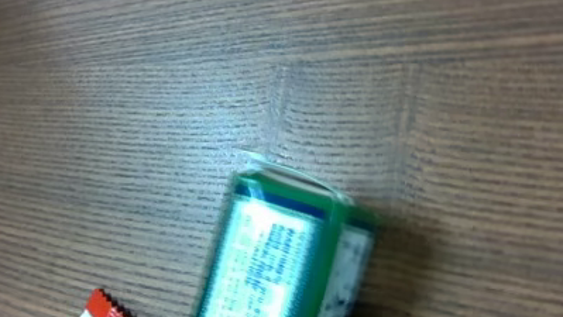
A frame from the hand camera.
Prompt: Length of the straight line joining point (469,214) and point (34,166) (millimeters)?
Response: Around 152 mm.

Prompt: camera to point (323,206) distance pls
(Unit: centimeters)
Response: Maybe 8.3 cm.

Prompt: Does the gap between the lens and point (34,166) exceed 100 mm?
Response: yes

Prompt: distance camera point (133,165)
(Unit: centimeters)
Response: Roughly 15.1 cm.

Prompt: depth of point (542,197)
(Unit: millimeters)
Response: Somewhere near 100 mm.

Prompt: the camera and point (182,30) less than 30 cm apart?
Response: yes

